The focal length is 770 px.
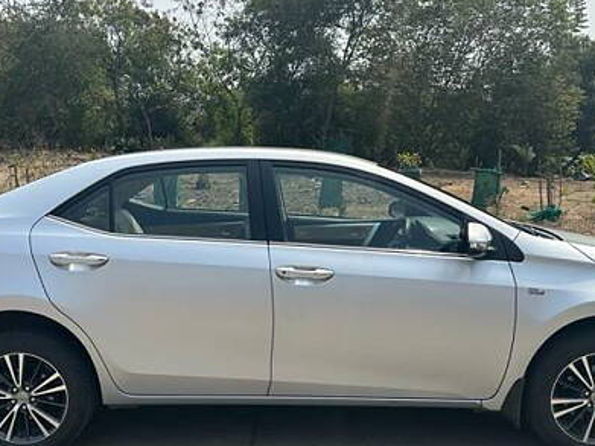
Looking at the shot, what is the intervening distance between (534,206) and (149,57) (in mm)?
18696

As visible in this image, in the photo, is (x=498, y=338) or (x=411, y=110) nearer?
(x=498, y=338)

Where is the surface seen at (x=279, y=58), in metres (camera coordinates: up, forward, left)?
(6.01, 28.36, 0.68)

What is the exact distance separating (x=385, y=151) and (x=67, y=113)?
40.8ft

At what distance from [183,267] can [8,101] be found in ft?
93.4

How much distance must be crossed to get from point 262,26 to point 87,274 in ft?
83.1

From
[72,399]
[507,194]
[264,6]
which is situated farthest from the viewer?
[264,6]

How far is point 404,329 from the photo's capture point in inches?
162

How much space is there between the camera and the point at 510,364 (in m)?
4.16

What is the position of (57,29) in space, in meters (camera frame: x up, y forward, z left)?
(7.31, 29.12, 9.11)

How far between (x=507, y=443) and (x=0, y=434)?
289 centimetres

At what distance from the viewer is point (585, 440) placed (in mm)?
4258

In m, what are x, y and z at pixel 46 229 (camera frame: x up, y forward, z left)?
(-0.03, 4.16, 1.37)

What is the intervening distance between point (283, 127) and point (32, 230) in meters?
25.0

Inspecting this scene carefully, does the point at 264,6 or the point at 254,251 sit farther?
the point at 264,6

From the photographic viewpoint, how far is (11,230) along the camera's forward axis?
4149 millimetres

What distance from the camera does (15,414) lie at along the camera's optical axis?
4.12 meters

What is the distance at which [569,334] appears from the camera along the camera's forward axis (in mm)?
4220

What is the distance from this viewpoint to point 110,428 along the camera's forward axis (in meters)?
4.65

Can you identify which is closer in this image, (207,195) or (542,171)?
(207,195)

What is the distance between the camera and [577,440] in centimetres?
424

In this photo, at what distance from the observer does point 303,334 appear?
161 inches

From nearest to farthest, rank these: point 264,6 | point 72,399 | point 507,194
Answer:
point 72,399
point 507,194
point 264,6
